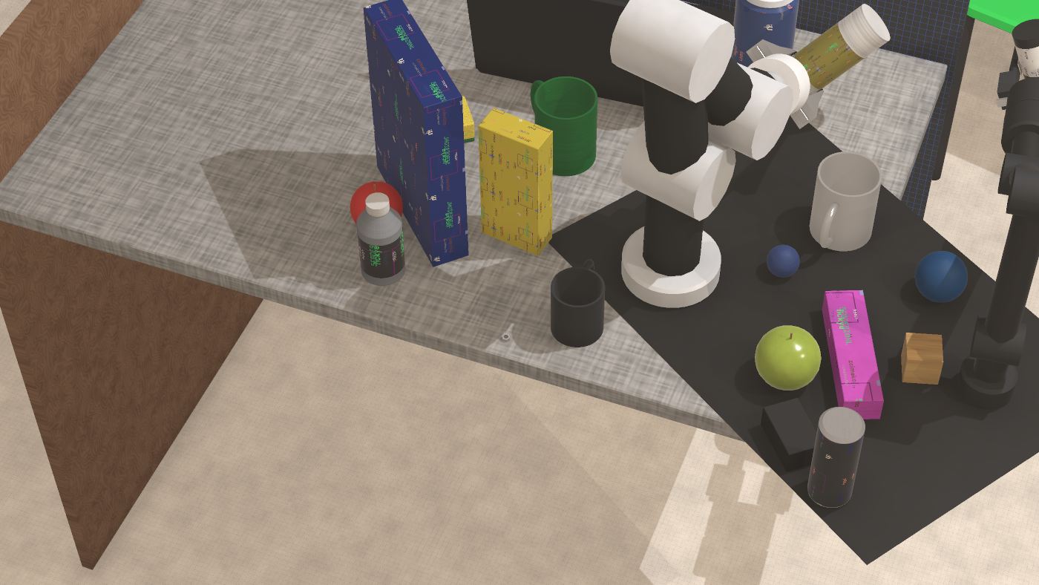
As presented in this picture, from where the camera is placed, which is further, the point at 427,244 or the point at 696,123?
the point at 427,244

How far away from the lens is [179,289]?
3.337 metres

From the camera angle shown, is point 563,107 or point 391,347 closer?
point 563,107

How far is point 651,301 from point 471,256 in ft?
0.821

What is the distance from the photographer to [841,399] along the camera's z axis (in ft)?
7.826

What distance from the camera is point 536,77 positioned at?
278.5cm

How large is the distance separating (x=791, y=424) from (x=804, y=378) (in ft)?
0.225

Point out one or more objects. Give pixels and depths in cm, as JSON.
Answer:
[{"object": "can", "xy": [836, 456], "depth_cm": 222.8}]

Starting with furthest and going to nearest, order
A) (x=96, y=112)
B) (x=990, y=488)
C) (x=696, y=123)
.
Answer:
(x=990, y=488) > (x=96, y=112) > (x=696, y=123)

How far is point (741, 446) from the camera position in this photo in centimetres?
347.2

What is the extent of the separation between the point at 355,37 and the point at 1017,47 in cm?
94.8

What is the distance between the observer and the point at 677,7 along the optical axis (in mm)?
2193

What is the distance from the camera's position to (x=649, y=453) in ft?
11.360

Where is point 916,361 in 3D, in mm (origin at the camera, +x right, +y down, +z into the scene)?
(489, 86, 2400)

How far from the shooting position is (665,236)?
2454mm

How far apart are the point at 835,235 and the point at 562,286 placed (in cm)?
37.7

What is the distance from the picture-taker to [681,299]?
2.500 meters

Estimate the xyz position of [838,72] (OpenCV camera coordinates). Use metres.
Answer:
(0.430, -0.297, 2.625)
